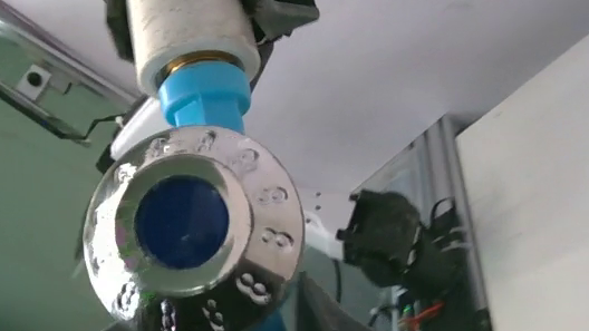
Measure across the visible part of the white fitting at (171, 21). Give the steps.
Actual size ≈ 3.2 cm
Endpoints: (131, 32), (240, 4)
Apparent size = √((240 − 131)² + (32 − 4)²) = 113 px
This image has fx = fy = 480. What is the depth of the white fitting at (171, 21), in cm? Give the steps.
Depth = focal length × actual size / apparent size = 480 × 3.2 / 113 = 13.6 cm
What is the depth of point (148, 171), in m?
0.100
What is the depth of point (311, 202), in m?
0.520
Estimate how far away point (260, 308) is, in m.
0.097
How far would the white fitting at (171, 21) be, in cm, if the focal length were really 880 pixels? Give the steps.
Depth = focal length × actual size / apparent size = 880 × 3.2 / 113 = 24.9 cm
